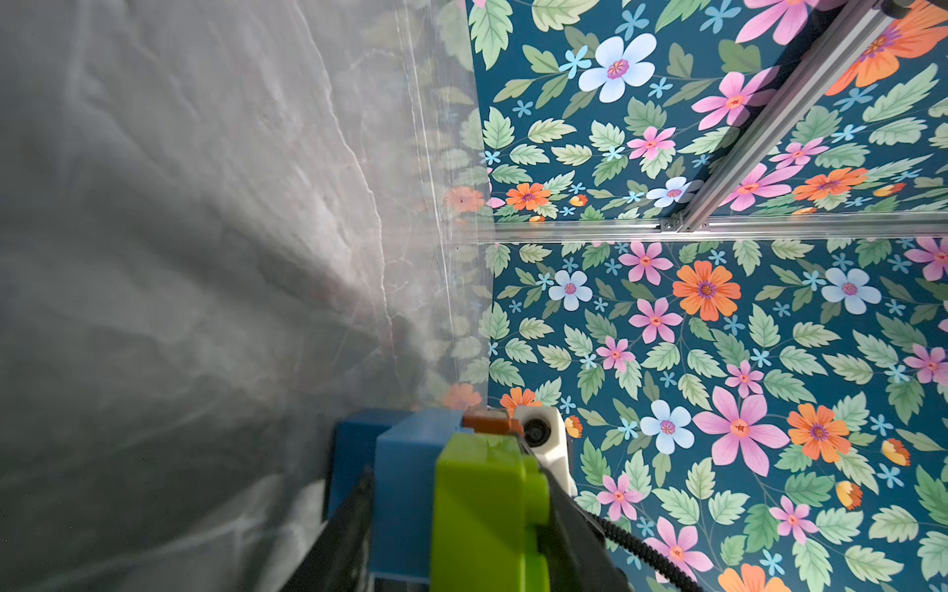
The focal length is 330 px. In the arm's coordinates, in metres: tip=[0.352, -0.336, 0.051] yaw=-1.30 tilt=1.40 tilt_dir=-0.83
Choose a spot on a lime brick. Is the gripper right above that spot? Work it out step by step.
Lime brick: at (487, 512)
Spot straight below the gripper: (337, 472)
Error right in the picture: about -0.029 m, after correcting for the viewing angle (in raw pixels, the point is right of the landing spot)
Error up in the picture: about 0.011 m, after correcting for the viewing angle (in raw pixels, the point is below the landing spot)
Picture right, in the arm's axes = (cos(yaw), sin(yaw)) = (cos(-1.30), sin(-1.30)) = (0.267, -0.964)
Picture up, in the arm's axes = (-sin(yaw), cos(yaw)) = (0.964, 0.267)
Move = error right * picture right + error up * picture up = -0.029 * (0.267, -0.964) + 0.011 * (0.964, 0.267) = (0.003, 0.031) m
Goal = tip + move = (0.352, -0.336) + (0.003, 0.031) = (0.355, -0.305) m
Distance to move = sqrt(0.003^2 + 0.031^2) = 0.031 m
Lined up (within 0.02 m)? 0.031 >= 0.02, so no
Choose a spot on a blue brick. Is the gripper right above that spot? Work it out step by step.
Blue brick: at (406, 493)
Spot straight below the gripper: (337, 472)
Error right in the picture: about -0.020 m, after correcting for the viewing angle (in raw pixels, the point is right of the landing spot)
Error up in the picture: about 0.008 m, after correcting for the viewing angle (in raw pixels, the point is below the landing spot)
Picture right, in the arm's axes = (cos(yaw), sin(yaw)) = (cos(-1.30), sin(-1.30)) = (0.267, -0.964)
Picture up, in the arm's axes = (-sin(yaw), cos(yaw)) = (0.964, 0.267)
Move = error right * picture right + error up * picture up = -0.020 * (0.267, -0.964) + 0.008 * (0.964, 0.267) = (0.002, 0.021) m
Goal = tip + move = (0.352, -0.336) + (0.002, 0.021) = (0.354, -0.315) m
Distance to move = sqrt(0.002^2 + 0.021^2) = 0.021 m
Lined up (within 0.02 m)? 0.021 >= 0.02, so no
